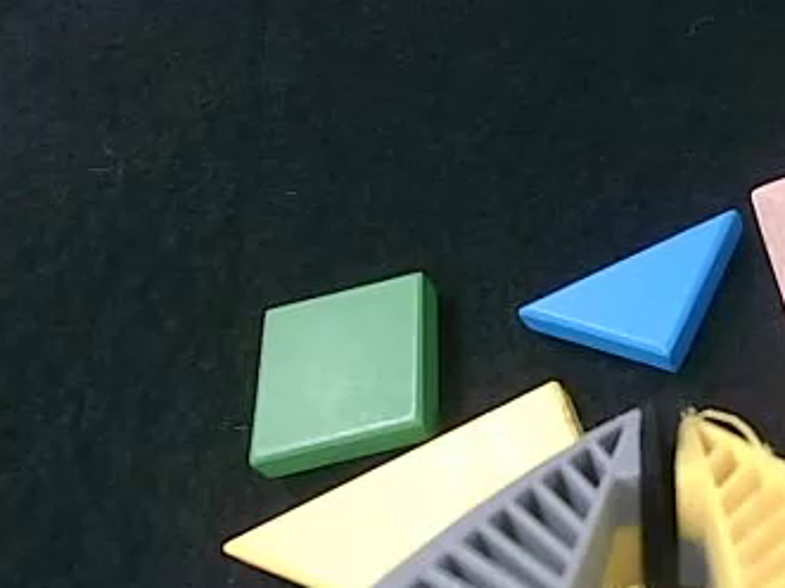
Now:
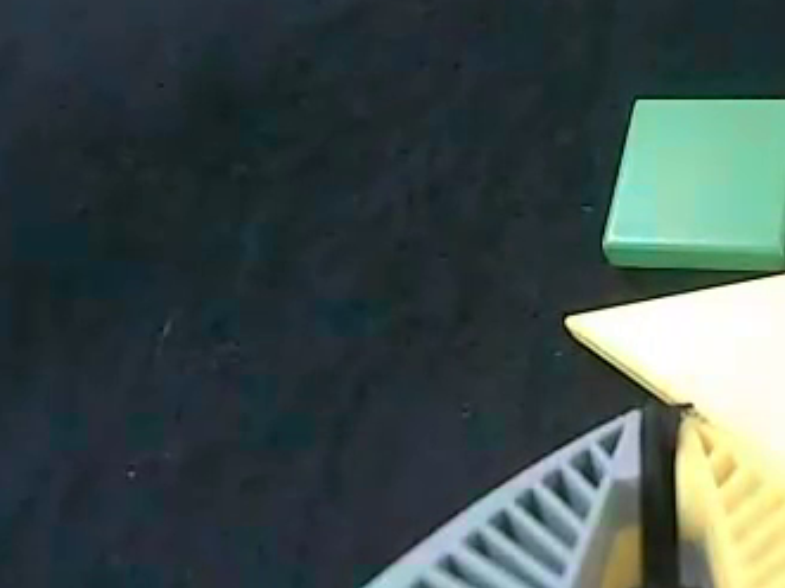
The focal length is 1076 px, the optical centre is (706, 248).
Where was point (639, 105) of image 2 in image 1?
[269, 315]
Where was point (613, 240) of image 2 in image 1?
[262, 454]
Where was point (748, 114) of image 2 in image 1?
[373, 298]
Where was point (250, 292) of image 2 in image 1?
out of view
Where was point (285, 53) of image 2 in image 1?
out of view
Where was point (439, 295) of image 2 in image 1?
[102, 555]
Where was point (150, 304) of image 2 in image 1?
out of view
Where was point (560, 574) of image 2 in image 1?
on the gripper
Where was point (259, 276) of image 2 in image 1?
out of view
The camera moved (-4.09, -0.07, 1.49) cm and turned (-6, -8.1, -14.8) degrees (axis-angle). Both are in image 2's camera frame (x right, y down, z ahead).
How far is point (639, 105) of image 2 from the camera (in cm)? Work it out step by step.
In image 1: (269, 315)
Lens distortion: small
Corrected for the turn = (269, 315) rotated by (6, 8.1, 14.8) degrees = (447, 113)
Shift in x = 447 − 639 = -192 px
Pixels from centre = 447 − 706 = -259 px
Depth = (focal length × move right − pixels from centre × move ahead) / shift = (1076 × (-4.09) − (-259) × 1.49) / (-192) = (-4400.84 − (-385.91)) / (-192) = -4014.93 / (-192) = 20.9 cm
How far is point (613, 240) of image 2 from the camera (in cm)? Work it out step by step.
In image 1: (262, 454)
Lens distortion: small
Corrected for the turn = (262, 454) rotated by (6, 8.1, 14.8) degrees = (412, 239)
Shift in x = 412 − 613 = -201 px
Pixels from centre = 412 − 706 = -294 px
Depth = (focal length × move right − pixels from centre × move ahead) / shift = (1076 × (-4.09) − (-294) × 1.49) / (-201) = (-4400.84 − (-438.06)) / (-201) = -3962.78 / (-201) = 19.7 cm
